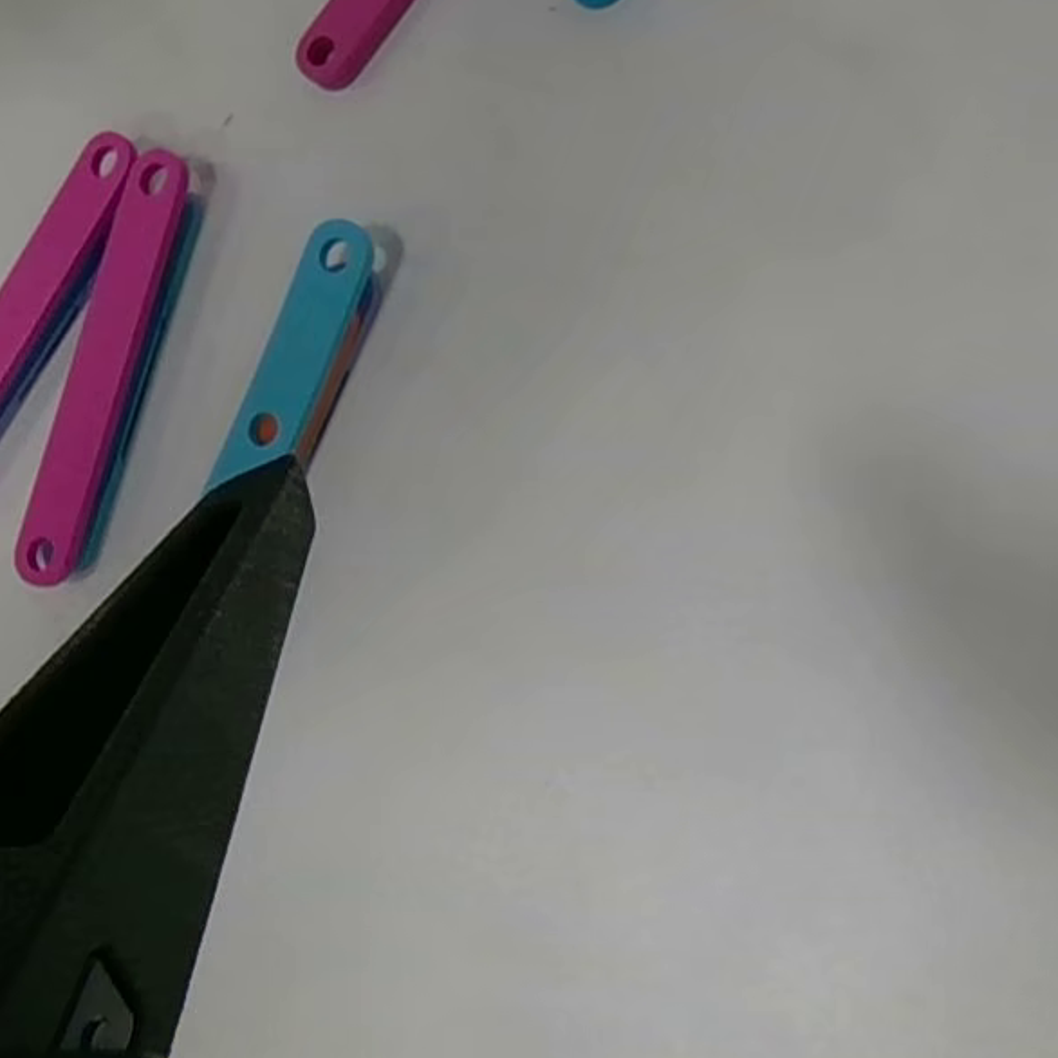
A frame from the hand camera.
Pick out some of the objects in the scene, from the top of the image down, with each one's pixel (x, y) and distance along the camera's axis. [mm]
- blue plastic strip: [333, 282]; 311 mm
- magenta plastic strip: [118, 325]; 332 mm

